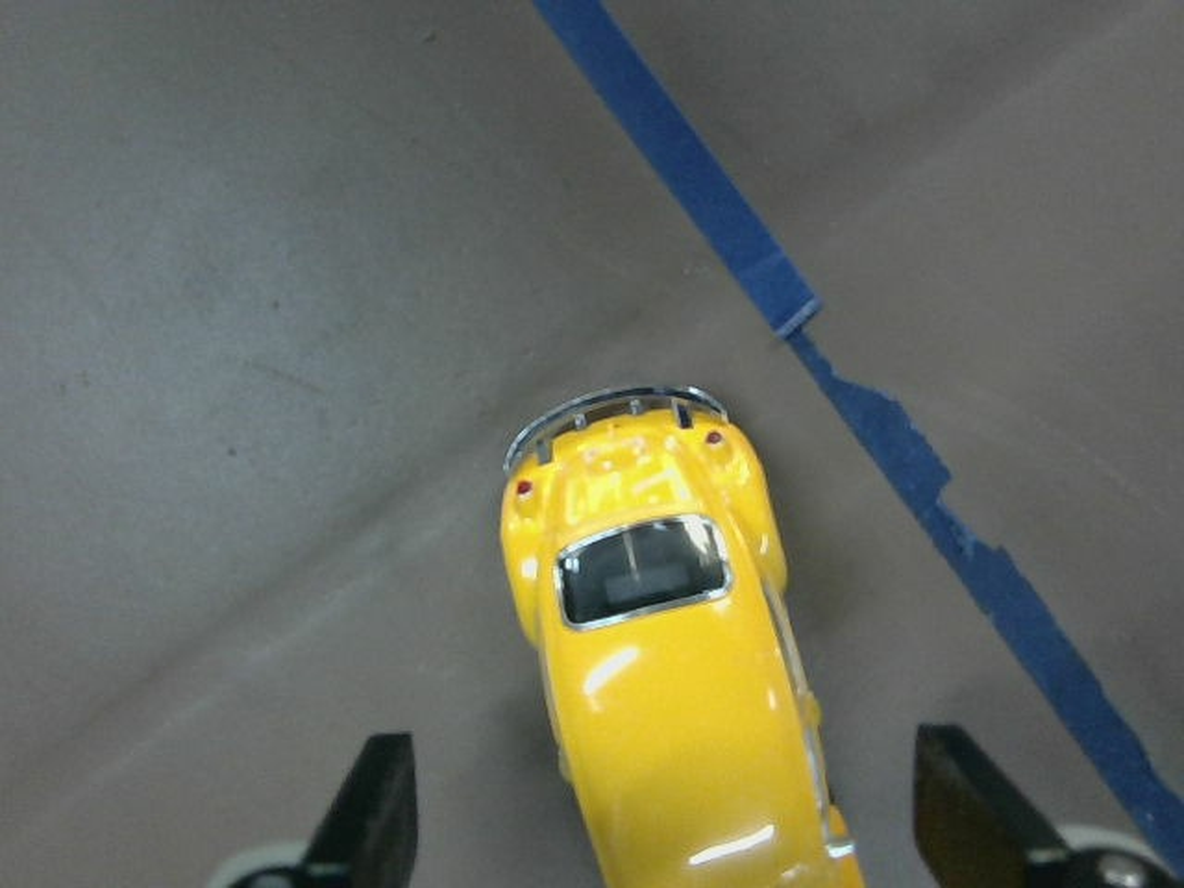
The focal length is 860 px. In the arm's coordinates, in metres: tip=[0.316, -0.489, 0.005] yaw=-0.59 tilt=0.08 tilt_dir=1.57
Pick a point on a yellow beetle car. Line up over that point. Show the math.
Yellow beetle car: at (642, 554)
Spot straight below the gripper: (659, 753)
Offset right in the image ≈ -0.002 m
Offset up in the image ≈ 0.041 m
Image right, in the arm's axes = (cos(yaw), sin(yaw)) = (cos(-0.59), sin(-0.59)) = (0.831, -0.556)
Image up, in the arm's axes = (-sin(yaw), cos(yaw)) = (0.556, 0.831)
Move = offset right × image right + offset up × image up = -0.002 × (0.831, -0.556) + 0.041 × (0.556, 0.831) = (0.021, 0.035) m
Goal = tip + move = (0.316, -0.489) + (0.021, 0.035) = (0.337, -0.454) m
Length of the move = √(0.021² + 0.035²) = 0.041 m
Lined up already (within 0.02 m)? 0.041 ≥ 0.02, so no
